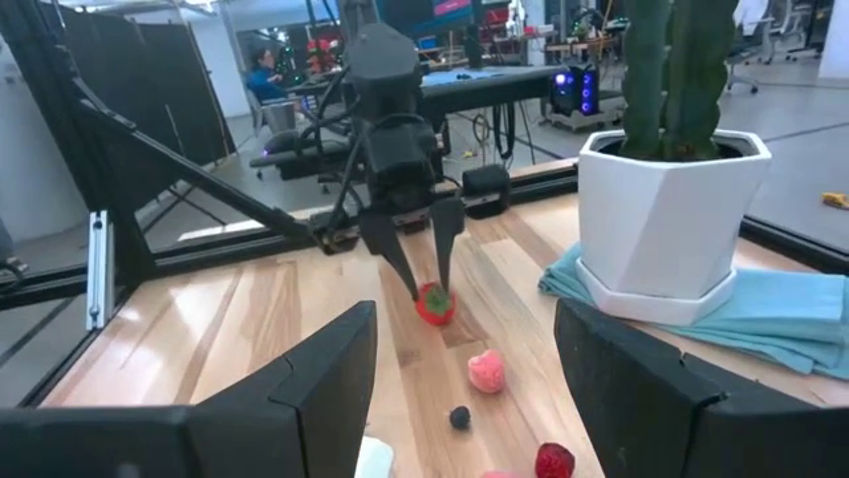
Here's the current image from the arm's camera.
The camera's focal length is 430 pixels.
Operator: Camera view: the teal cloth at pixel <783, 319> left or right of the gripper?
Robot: right
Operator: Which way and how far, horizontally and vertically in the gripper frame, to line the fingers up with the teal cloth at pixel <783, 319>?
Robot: right 0.258 m / down 0.111 m
